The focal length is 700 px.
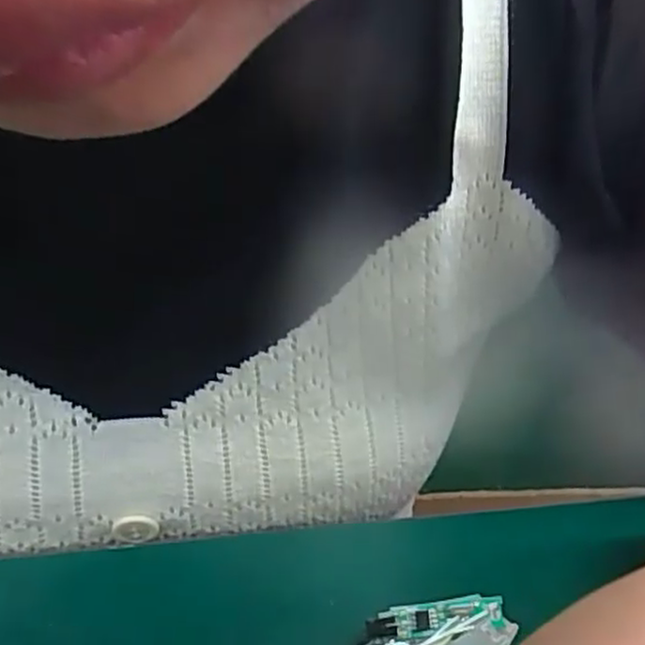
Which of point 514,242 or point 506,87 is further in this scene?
point 514,242

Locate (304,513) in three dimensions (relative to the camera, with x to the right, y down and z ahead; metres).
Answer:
(-0.006, 0.066, 0.243)

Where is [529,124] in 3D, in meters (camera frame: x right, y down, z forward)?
(0.062, -0.059, 0.208)

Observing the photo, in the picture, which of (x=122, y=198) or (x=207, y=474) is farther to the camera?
(x=207, y=474)

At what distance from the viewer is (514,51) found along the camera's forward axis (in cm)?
20.5

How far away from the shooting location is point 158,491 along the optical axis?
0.750 ft

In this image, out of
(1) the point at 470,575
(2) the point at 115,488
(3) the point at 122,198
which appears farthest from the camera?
(1) the point at 470,575

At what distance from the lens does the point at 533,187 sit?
0.217 metres

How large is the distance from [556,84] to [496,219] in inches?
1.75

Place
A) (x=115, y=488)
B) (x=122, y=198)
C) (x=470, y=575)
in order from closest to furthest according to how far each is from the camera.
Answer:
1. (x=122, y=198)
2. (x=115, y=488)
3. (x=470, y=575)

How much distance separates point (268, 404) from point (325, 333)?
3.0cm

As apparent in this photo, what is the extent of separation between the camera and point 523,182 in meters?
0.216

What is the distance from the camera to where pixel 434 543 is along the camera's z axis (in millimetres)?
294

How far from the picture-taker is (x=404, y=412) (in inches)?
9.55

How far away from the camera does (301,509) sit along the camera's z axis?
24.1 cm

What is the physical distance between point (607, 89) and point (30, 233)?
170 millimetres

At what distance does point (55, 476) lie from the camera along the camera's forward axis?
0.222 meters

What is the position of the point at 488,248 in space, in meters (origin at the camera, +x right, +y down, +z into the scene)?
(0.056, -0.025, 0.235)

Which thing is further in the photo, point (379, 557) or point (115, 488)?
point (379, 557)

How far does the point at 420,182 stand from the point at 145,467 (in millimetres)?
125

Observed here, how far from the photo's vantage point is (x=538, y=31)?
20.0 centimetres

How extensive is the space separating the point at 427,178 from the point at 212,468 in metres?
0.115

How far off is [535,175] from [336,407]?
96mm
